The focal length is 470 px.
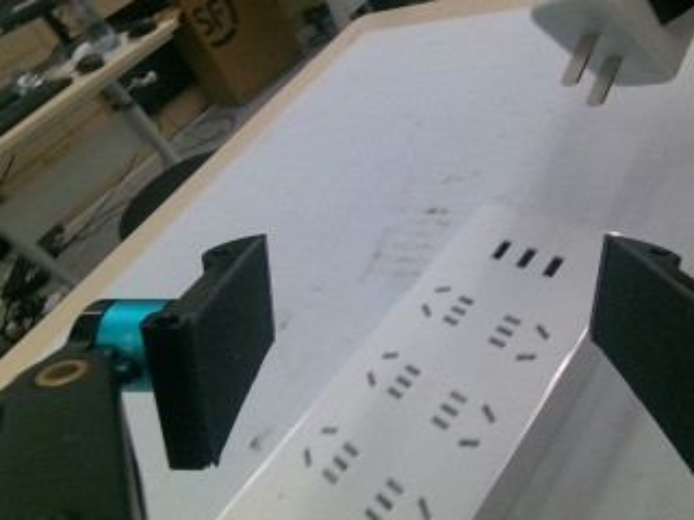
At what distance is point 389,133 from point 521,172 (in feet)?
0.47

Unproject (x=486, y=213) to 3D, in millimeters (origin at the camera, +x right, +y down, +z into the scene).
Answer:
(77, -26, 252)

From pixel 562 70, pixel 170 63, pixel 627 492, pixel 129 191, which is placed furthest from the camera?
pixel 170 63

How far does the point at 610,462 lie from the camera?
17.4cm

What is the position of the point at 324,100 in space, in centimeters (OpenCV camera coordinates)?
(-2.3, -17.3, 51.6)

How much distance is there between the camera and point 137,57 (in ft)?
4.39

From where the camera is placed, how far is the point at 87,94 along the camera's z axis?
125.5 centimetres

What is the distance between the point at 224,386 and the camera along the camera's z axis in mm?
84

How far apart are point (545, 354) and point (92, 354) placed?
0.17 m

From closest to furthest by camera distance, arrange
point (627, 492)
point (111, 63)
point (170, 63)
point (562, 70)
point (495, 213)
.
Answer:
1. point (627, 492)
2. point (495, 213)
3. point (562, 70)
4. point (111, 63)
5. point (170, 63)

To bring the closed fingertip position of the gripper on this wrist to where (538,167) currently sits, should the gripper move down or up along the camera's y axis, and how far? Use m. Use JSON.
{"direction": "up", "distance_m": 0.069}

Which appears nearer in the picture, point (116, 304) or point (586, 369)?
point (116, 304)

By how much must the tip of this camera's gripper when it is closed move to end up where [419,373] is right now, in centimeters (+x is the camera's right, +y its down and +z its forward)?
(1.2, 4.2, 9.2)

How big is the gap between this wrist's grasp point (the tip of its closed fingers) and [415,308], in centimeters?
11.9

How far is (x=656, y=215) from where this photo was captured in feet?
0.79

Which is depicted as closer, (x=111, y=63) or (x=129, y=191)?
(x=111, y=63)

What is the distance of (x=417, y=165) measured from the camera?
14.27 inches

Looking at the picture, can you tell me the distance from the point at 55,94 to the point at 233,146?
99.0cm

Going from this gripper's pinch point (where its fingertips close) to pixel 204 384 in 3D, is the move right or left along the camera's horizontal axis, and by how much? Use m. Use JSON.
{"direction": "left", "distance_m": 0.043}

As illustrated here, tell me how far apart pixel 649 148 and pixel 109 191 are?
95.59 inches

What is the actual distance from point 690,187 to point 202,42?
7.972ft

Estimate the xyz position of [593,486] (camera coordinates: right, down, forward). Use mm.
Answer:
(94, 87, 171)

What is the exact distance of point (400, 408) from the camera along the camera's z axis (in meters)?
0.20

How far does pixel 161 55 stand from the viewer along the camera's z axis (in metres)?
2.39

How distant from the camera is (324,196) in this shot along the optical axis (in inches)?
15.19

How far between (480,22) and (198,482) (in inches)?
19.64

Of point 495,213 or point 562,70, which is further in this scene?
point 562,70
